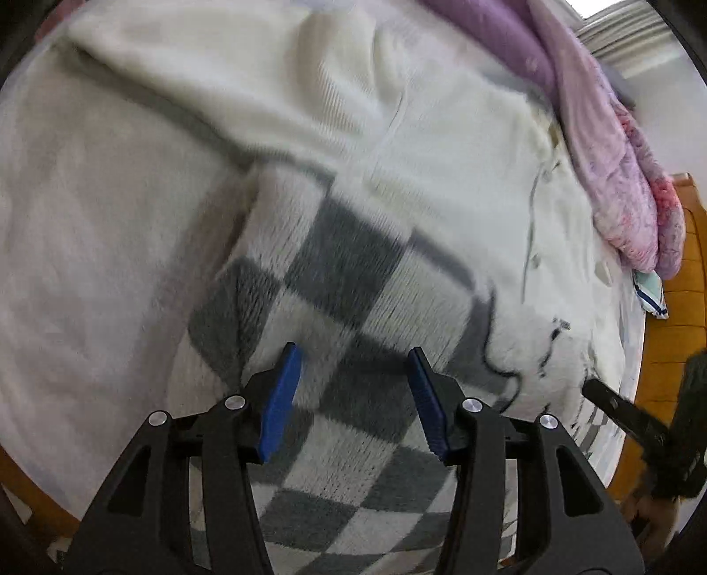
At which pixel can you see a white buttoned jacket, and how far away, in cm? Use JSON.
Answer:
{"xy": [442, 146], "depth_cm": 20.6}

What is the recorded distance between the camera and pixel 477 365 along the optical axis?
5.20 inches

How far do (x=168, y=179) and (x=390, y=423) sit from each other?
0.633 ft

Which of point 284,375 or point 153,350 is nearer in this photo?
point 284,375

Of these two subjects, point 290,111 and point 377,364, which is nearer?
point 377,364

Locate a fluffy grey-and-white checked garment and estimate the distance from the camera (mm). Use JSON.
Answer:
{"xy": [335, 265], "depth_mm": 117}

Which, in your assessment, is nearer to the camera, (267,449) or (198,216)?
(267,449)

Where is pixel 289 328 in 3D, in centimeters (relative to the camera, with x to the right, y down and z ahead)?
(-2.6, 1.8, 11.2)

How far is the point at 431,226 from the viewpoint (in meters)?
0.191

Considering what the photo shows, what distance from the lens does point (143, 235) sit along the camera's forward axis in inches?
5.06

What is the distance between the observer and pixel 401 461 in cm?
11.9

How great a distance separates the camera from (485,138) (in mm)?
230

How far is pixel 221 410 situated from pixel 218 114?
0.167 m

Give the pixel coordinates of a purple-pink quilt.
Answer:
[609, 155]

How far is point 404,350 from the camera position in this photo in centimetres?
12.3

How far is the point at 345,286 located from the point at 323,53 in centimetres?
19.4

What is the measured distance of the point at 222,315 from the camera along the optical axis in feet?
0.361

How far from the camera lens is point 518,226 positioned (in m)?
0.242

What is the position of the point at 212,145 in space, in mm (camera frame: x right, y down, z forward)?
(-94, -93, 147)

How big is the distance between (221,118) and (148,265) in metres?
0.102
